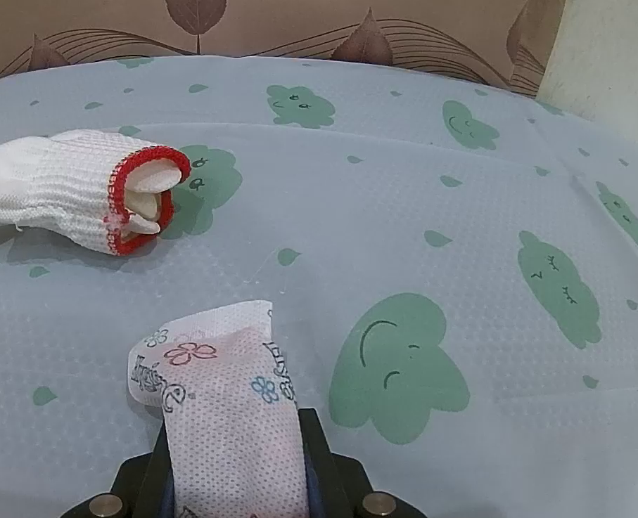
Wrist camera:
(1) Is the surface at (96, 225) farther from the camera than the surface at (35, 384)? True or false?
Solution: true
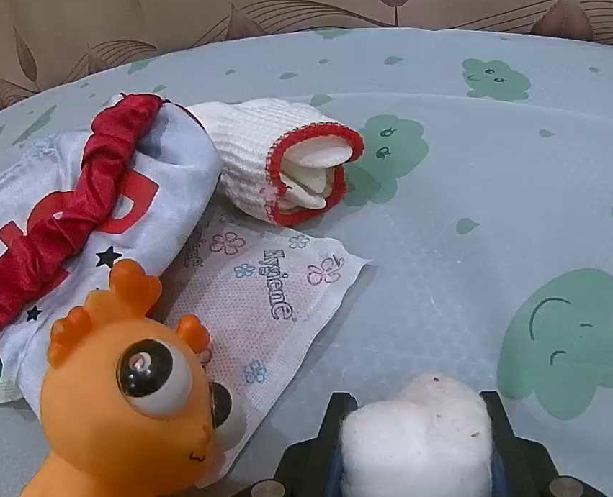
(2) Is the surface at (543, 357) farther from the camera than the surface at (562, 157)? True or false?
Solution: false
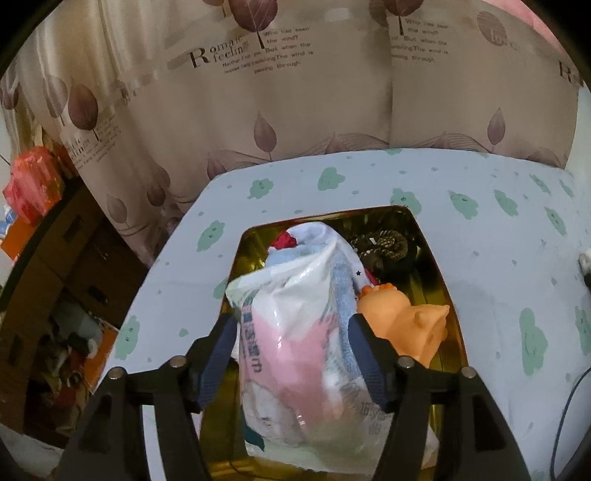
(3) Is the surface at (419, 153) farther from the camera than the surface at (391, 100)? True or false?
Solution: true
